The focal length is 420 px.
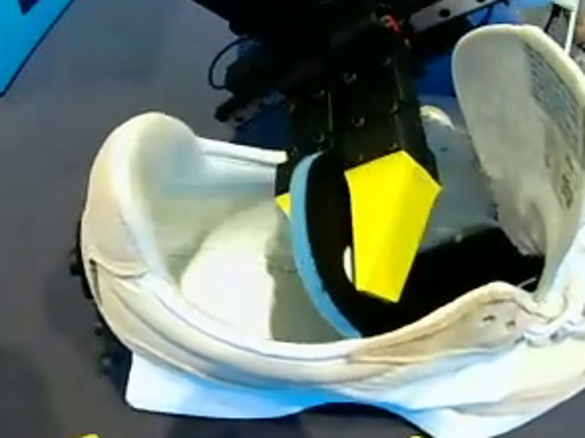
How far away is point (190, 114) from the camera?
29.5cm

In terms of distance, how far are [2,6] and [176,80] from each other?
183mm

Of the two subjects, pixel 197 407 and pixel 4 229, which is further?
pixel 4 229

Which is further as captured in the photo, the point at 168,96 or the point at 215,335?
the point at 168,96

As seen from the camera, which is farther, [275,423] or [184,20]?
[184,20]

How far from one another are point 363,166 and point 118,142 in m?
0.069

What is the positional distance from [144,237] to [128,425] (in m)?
0.110

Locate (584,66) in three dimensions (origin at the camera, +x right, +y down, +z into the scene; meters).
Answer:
(1.295, -0.729, 1.458)

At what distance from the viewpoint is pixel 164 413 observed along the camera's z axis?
171 millimetres

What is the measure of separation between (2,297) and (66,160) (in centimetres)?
10.6

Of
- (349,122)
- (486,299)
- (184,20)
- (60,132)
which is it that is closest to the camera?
(486,299)

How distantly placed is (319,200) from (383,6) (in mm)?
78

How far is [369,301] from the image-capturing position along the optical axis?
11.8 cm

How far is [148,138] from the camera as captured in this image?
0.392 feet

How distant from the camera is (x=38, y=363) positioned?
0.175m

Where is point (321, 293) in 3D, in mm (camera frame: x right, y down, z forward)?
(8, 21, 116)

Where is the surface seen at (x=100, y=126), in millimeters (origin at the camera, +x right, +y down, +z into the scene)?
(-137, -71, 280)

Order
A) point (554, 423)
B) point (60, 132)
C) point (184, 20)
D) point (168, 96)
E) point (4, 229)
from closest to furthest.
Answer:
point (554, 423) → point (4, 229) → point (60, 132) → point (168, 96) → point (184, 20)

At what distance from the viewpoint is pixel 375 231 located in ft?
0.371

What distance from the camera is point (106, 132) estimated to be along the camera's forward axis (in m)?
0.277

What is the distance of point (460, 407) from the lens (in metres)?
0.157

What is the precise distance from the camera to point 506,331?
114mm

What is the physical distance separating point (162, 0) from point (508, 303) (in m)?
0.460
